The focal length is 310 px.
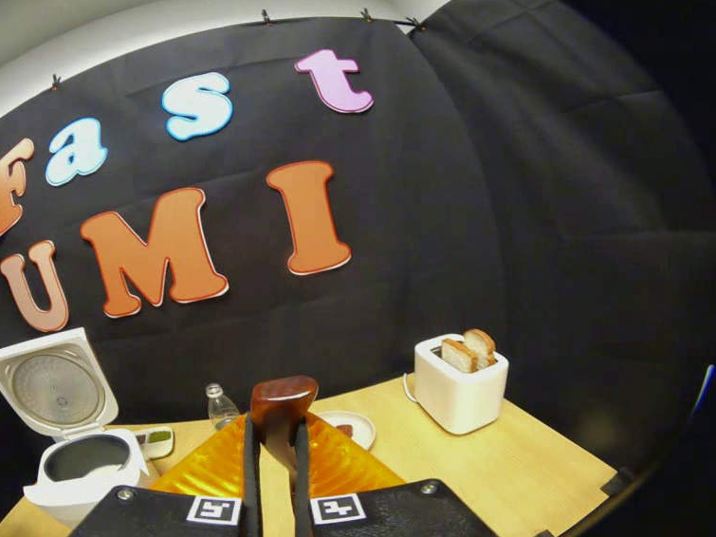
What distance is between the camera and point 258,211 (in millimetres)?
690

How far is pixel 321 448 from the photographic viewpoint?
0.327 ft

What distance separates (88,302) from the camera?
57.6cm

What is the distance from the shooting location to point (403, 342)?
32.62 inches

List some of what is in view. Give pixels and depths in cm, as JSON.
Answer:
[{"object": "small white tray", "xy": [156, 441], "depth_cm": 53.2}]

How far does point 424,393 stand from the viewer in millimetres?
600

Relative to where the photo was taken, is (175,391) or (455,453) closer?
(455,453)

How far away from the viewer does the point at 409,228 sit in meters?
0.801

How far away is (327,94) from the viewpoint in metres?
0.713

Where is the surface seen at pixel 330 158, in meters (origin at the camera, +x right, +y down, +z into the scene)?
(-0.056, -0.315, 0.730)

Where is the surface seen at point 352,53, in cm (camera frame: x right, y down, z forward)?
(4.9, -75.2, 72.7)

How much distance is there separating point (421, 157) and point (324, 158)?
27.6 centimetres

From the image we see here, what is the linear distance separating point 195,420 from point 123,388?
24.7 cm

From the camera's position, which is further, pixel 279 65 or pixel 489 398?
pixel 279 65

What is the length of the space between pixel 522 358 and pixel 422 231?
0.545m

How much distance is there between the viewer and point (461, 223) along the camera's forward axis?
0.840 meters

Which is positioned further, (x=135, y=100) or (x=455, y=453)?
(x=135, y=100)

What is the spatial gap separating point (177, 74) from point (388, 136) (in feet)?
2.077
